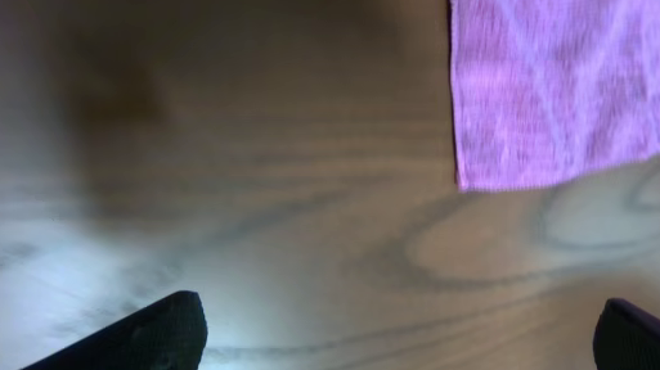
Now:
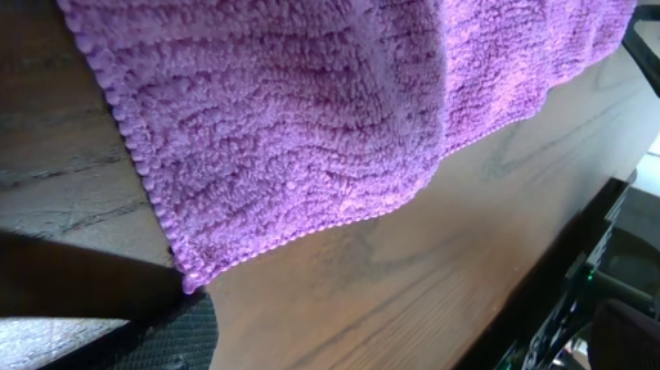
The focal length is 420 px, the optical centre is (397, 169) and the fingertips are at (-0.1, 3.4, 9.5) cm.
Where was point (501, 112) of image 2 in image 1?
[621, 151]
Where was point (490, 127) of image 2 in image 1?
[616, 161]
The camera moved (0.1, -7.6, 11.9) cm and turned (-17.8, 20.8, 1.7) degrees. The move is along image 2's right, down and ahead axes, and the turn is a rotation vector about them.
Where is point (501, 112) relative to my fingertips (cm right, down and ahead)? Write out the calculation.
Match in image 1: (621, 151)
Lens distortion: small
With the camera's turn undone = (621, 151) rotated by (17.8, -20.8, -1.7) degrees = (455, 19)
Shift in y = 19 - 112 = -93 px
Pixels from centre = 19 - 169 = -150 px
Depth = (focal length * move down - pixels from centre * move ahead) / shift = (420 * (-7.6) - (-150) * 11.9) / (-93) = (-3192 - (-1785)) / (-93) = -1407 / (-93) = 15.1 cm
Right of the camera = (x - centre x) * depth / focal length = (501 - 397) * 15.1 / 420 = 3.7 cm
Down from the camera = (y - centre y) * depth / focal length = (112 - 169) * 15.1 / 420 = -2.0 cm
From the fingertips = (right, down, depth) - fingertips = (3.7, -2.0, 15.1) - (-0.1, 3.4, 9.5) = (3.8, -5.4, 5.6) cm
Between the fingers? no
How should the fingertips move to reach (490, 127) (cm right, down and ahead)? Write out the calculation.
Match in image 1: (616, 161)
Lens distortion: small
With the camera's turn undone = (616, 161) rotated by (17.8, -20.8, -1.7) degrees = (450, 28)
Shift in y = 28 - 127 = -99 px
Pixels from centre = 28 - 169 = -141 px
Depth = (focal length * move down - pixels from centre * move ahead) / shift = (420 * (-7.6) - (-141) * 11.9) / (-99) = (-3192 - (-1677.9)) / (-99) = -1514.1 / (-99) = 15.3 cm
Right of the camera = (x - centre x) * depth / focal length = (490 - 397) * 15.3 / 420 = 3.4 cm
Down from the camera = (y - centre y) * depth / focal length = (127 - 169) * 15.3 / 420 = -1.5 cm
From the fingertips = (right, down, depth) - fingertips = (3.4, -1.5, 15.3) - (-0.1, 3.4, 9.5) = (3.5, -4.9, 5.8) cm
Between the fingers? no
